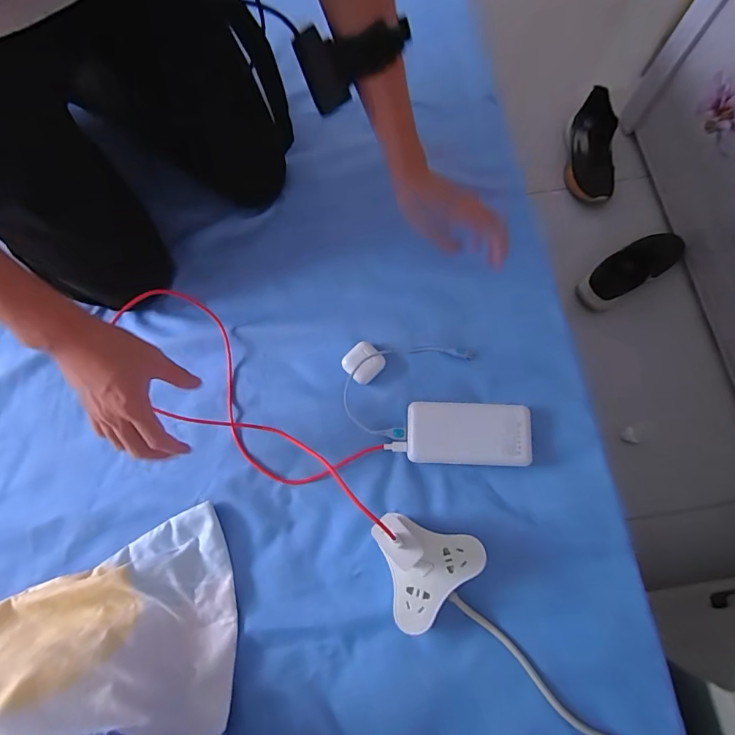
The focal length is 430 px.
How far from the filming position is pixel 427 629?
17.18 inches

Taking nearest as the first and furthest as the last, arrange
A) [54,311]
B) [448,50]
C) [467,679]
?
[54,311] → [467,679] → [448,50]

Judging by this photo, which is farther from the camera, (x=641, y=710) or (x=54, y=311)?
(x=641, y=710)

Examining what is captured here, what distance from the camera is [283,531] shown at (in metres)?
0.48

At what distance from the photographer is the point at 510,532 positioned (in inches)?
18.86

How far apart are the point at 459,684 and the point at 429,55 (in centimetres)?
84.9

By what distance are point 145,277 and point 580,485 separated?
22.68 inches

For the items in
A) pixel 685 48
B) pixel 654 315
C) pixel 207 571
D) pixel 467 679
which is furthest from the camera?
pixel 654 315

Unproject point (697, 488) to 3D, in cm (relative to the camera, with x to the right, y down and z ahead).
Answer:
(80.2, 29.4, 105.5)

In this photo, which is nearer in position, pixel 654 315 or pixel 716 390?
pixel 716 390

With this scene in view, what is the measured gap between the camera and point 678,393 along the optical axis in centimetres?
110.5

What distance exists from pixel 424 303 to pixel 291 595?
0.37 m

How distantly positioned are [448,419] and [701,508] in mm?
931

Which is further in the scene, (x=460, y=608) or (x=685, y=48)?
(x=685, y=48)

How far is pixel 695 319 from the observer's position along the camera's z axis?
104.2 cm

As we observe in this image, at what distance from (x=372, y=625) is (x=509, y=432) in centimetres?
25.1

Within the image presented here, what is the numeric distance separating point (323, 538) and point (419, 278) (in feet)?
1.08

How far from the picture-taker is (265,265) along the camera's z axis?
61.3 cm

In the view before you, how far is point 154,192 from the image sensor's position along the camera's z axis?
0.55 meters

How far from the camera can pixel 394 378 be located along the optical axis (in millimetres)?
525

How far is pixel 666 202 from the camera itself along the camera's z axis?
1072mm

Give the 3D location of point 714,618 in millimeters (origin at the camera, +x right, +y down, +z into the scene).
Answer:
(516, 372, 645)

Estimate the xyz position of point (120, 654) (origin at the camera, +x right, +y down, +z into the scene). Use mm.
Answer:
(-230, 268, 405)
